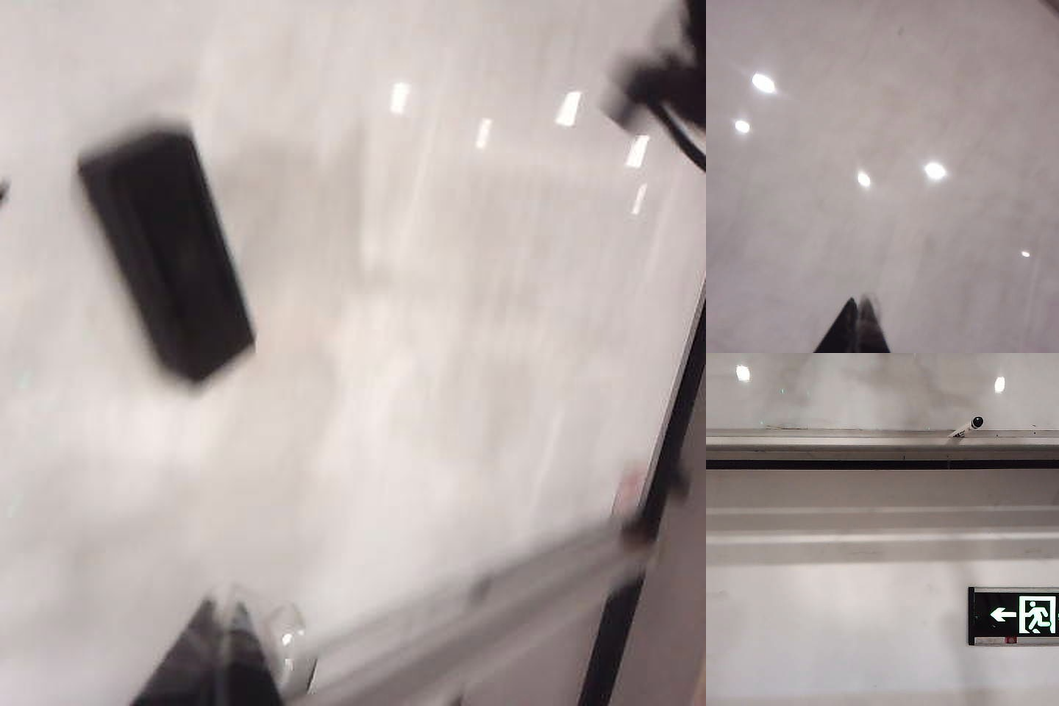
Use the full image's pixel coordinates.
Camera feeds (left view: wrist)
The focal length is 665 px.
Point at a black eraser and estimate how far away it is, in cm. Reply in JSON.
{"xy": [163, 249], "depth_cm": 31.7}
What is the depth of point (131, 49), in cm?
30.5
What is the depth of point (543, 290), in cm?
62.5
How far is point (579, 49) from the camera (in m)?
0.552
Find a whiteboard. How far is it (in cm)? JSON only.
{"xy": [419, 368], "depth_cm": 52.7}
